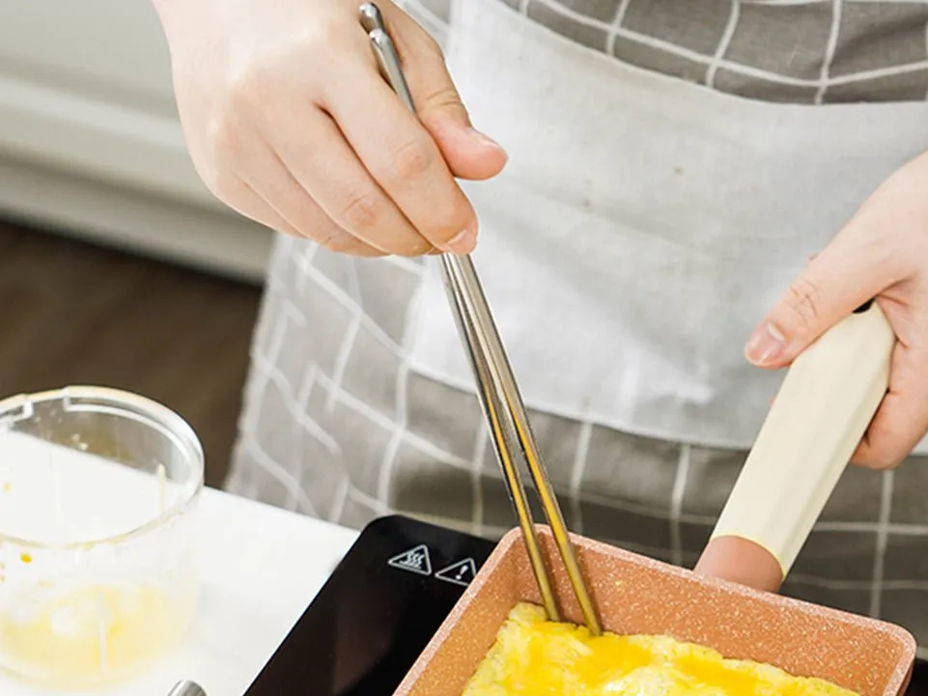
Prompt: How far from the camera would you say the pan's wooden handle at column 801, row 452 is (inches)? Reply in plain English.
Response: The pan's wooden handle at column 801, row 452 lies at roughly 36.5 inches from the camera.

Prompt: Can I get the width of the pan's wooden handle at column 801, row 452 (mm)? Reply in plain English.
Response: The estimated width of the pan's wooden handle at column 801, row 452 is 31 millimetres.

